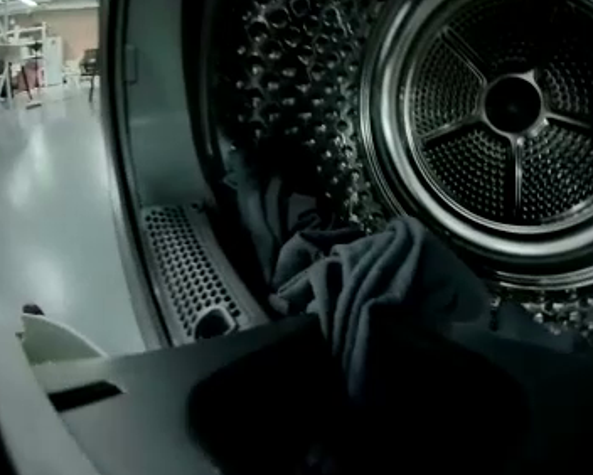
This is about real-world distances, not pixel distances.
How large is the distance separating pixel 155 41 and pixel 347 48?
0.342 m

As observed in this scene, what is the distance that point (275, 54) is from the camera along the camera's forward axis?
32.8 centimetres

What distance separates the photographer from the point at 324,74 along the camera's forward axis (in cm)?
38.6

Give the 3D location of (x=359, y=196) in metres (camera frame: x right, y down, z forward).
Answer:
(0.130, -0.085, 0.511)

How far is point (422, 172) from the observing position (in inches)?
17.64

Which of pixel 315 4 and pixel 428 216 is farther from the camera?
pixel 428 216

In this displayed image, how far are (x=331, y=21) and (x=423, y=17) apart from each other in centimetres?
17.3

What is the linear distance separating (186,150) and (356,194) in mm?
357

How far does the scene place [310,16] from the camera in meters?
0.307

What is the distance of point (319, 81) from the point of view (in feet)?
1.280

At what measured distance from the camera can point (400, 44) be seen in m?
0.353

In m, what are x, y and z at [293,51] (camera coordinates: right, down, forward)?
(-0.017, -0.292, 0.338)

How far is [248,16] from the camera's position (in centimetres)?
27.4

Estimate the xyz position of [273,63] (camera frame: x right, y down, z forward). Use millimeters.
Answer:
(-46, -263, 336)

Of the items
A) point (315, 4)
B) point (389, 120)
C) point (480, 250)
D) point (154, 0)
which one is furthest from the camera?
point (389, 120)

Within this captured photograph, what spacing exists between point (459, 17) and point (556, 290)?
19.33 inches

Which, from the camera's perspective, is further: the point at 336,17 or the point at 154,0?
the point at 336,17

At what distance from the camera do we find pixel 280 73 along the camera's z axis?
34.9 cm

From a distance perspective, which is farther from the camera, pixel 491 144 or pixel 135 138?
pixel 491 144

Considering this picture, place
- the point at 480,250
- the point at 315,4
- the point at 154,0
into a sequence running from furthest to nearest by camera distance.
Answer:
the point at 480,250 > the point at 315,4 > the point at 154,0

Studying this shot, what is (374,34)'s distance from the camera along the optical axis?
0.356 m

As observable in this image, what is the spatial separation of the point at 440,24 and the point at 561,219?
15.82 inches

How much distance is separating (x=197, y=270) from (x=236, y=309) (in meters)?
0.047
